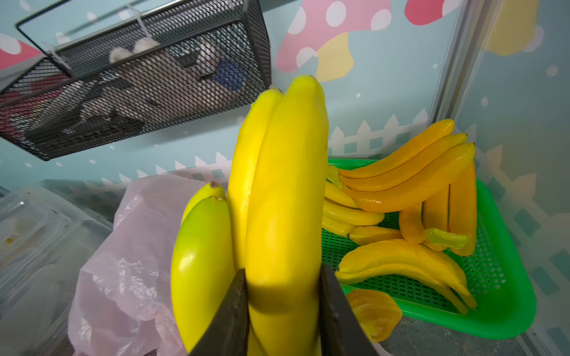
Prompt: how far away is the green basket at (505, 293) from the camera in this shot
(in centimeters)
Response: Looks like 25.4 centimeters.

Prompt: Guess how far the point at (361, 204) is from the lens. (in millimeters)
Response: The depth is 376 millimeters.

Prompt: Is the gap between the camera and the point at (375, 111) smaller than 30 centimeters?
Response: No.

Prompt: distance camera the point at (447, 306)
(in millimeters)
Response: Looks like 317 millimeters.

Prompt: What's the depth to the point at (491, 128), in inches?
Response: The point at (491, 128) sits about 13.1 inches away.

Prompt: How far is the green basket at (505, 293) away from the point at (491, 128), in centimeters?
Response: That's roughly 23.6 centimeters.

